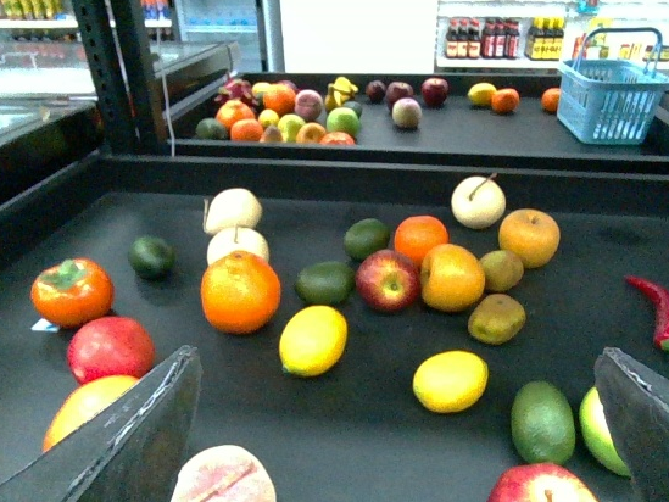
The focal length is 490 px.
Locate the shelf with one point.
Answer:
(452, 178)

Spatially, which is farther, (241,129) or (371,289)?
(241,129)

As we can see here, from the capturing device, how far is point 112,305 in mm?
718

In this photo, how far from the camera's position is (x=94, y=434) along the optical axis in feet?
0.241

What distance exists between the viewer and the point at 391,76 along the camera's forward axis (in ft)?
6.491

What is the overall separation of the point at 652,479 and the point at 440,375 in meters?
0.454

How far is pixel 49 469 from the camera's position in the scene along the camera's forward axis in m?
0.067

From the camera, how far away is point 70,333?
0.662m

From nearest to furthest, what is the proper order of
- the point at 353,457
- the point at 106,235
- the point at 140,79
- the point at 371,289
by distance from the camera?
the point at 353,457, the point at 371,289, the point at 106,235, the point at 140,79

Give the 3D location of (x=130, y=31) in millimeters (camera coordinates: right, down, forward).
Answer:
(-459, -497, 1113)

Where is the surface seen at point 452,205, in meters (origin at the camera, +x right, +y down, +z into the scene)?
(0.221, -0.085, 0.901)

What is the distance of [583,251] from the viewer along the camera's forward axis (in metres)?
0.791

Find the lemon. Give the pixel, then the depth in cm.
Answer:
(315,339), 56.9 cm

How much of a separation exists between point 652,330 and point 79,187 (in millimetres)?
1020

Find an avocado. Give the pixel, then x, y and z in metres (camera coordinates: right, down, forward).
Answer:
[327, 280], at (-0.010, 0.042, 0.684)

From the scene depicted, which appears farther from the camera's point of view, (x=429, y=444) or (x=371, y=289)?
(x=371, y=289)

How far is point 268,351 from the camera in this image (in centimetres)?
62.4

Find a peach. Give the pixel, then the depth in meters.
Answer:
(221, 494), 0.364 meters

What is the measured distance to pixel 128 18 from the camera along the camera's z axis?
110.0 cm

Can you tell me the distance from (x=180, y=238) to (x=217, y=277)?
284 millimetres

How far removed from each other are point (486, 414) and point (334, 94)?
1468mm
